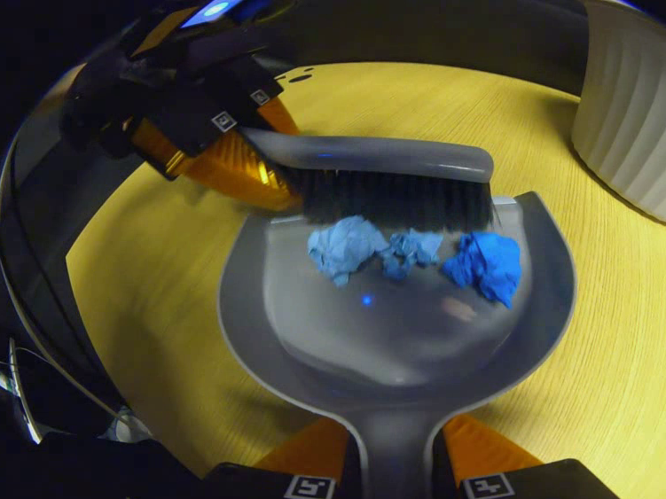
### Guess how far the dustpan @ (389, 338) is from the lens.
144 mm.

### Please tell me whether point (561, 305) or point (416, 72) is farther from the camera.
Point (416, 72).

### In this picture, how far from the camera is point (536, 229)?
136 mm.

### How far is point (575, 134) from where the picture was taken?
181 mm.

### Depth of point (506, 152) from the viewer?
205 mm.

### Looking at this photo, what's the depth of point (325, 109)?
339 mm.

